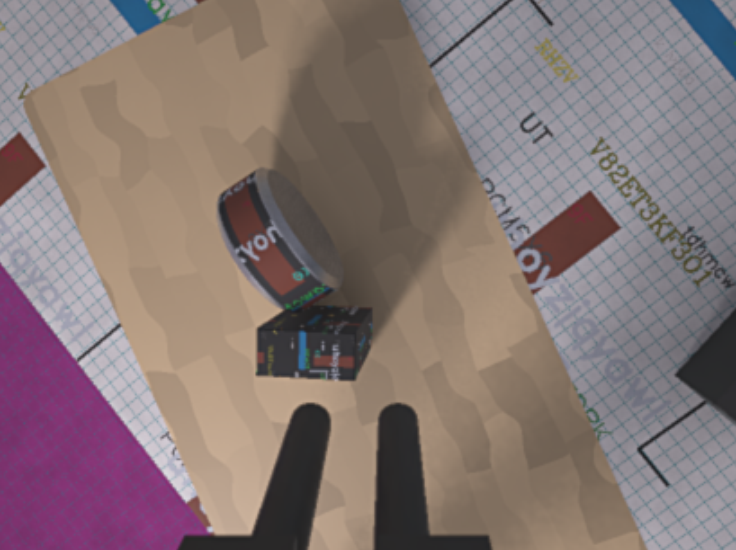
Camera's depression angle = 79 deg
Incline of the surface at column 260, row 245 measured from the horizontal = 1 deg
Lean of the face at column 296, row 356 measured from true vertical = 90 deg
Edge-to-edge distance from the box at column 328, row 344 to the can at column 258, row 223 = 0.4 cm
